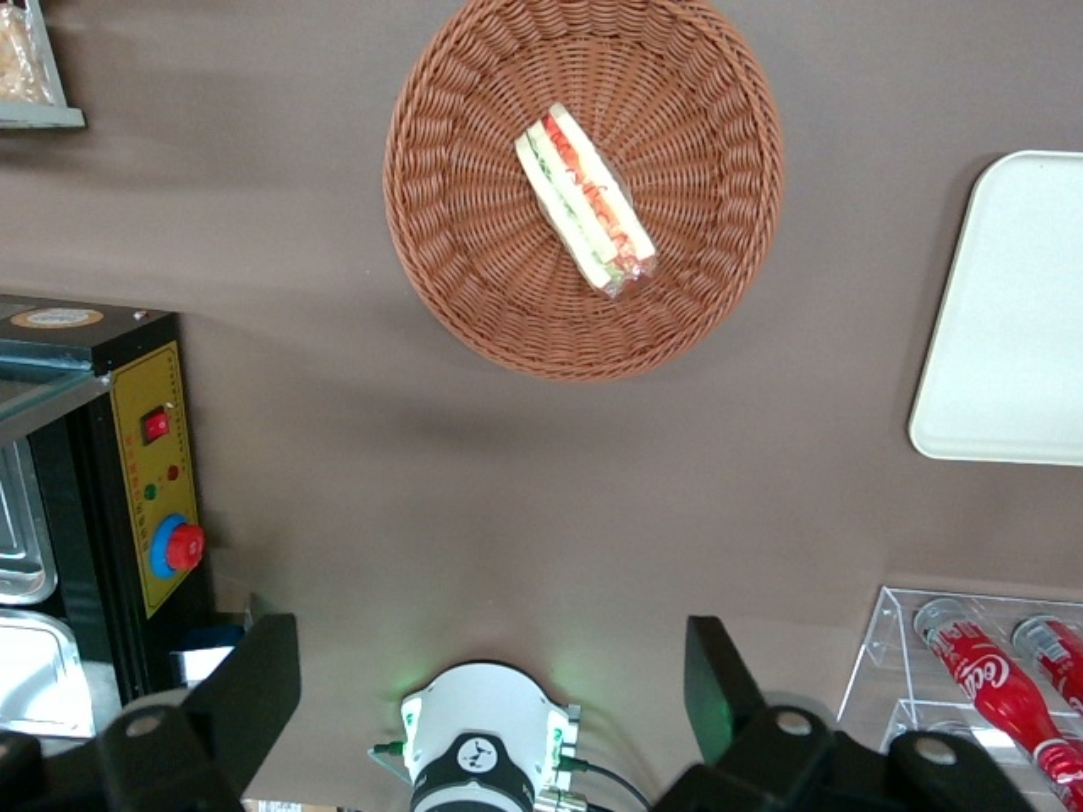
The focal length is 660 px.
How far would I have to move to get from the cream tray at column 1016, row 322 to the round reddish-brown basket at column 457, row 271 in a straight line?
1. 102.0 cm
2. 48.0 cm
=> 2. 48.0 cm
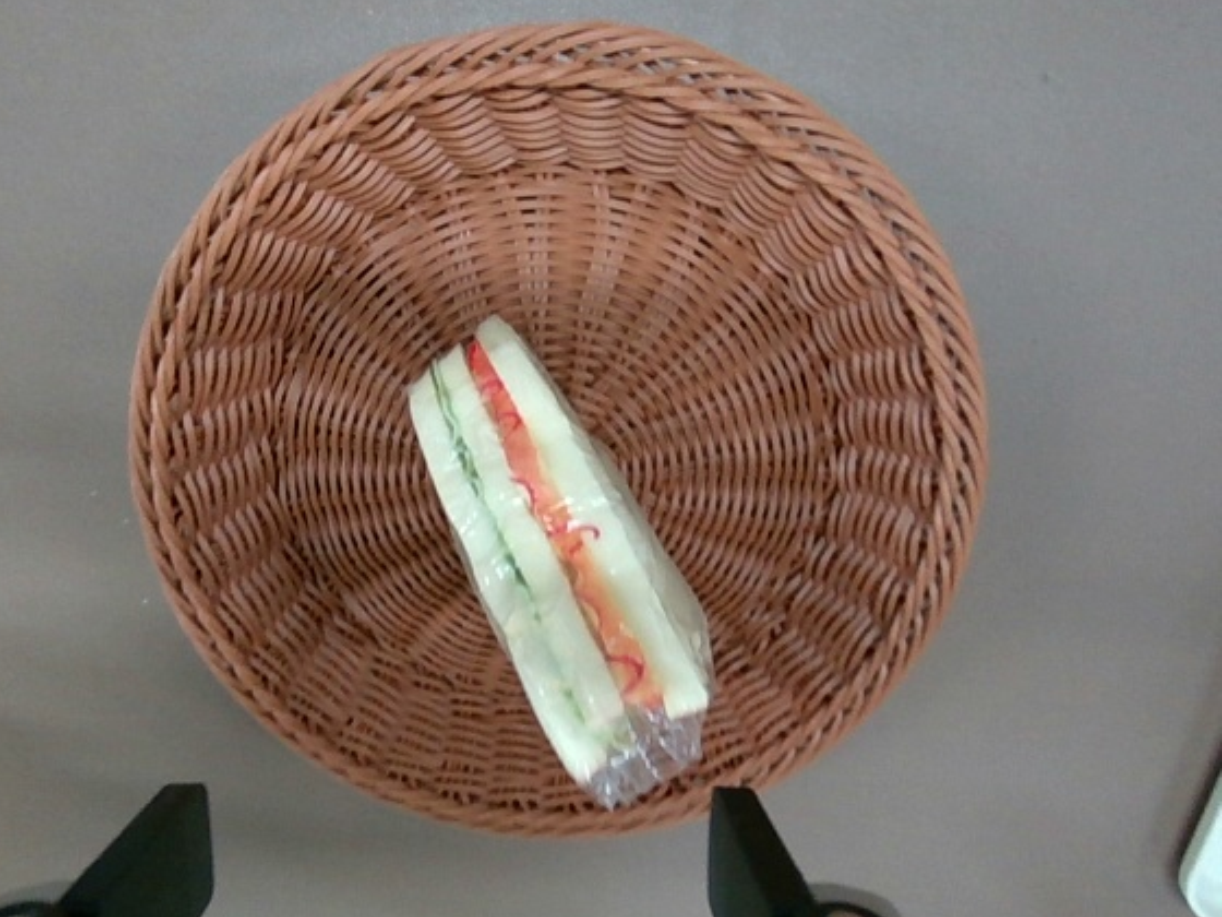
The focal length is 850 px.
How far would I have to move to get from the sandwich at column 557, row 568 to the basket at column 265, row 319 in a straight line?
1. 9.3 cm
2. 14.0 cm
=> 2. 14.0 cm
